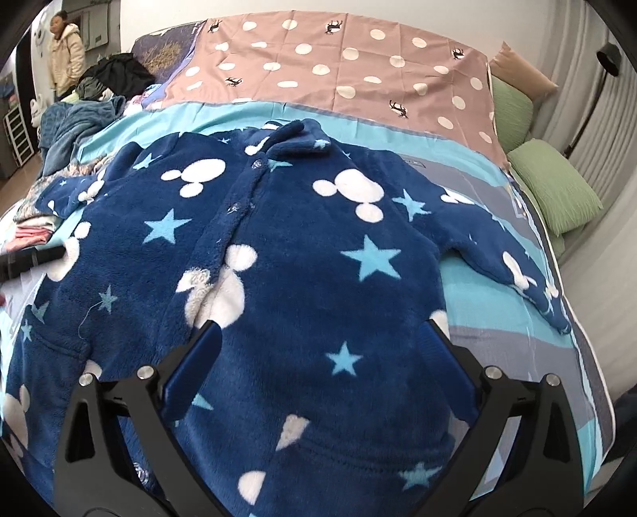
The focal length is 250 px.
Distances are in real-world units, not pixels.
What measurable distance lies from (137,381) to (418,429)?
163 mm

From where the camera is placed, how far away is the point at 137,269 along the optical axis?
0.173 metres

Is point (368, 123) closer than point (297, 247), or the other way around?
point (297, 247)

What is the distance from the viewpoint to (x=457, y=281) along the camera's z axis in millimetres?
226

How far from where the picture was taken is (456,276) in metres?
0.230

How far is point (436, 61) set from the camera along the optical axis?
2.378 feet

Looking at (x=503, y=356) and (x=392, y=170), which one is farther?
(x=392, y=170)

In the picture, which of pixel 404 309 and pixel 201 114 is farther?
pixel 201 114

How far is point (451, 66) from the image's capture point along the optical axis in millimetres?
717

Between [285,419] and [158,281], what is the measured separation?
0.142m

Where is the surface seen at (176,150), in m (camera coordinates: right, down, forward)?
(-0.212, -0.155, 0.299)

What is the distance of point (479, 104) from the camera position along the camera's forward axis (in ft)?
2.468

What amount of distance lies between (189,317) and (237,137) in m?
0.297

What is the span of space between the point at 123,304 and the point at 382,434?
215 mm

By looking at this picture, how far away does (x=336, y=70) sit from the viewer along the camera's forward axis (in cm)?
74.2

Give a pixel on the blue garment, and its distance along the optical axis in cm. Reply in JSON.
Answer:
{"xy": [302, 254], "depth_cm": 20.9}

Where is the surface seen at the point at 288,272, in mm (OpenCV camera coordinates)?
(-24, 14, 195)

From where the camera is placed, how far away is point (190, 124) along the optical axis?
565 millimetres
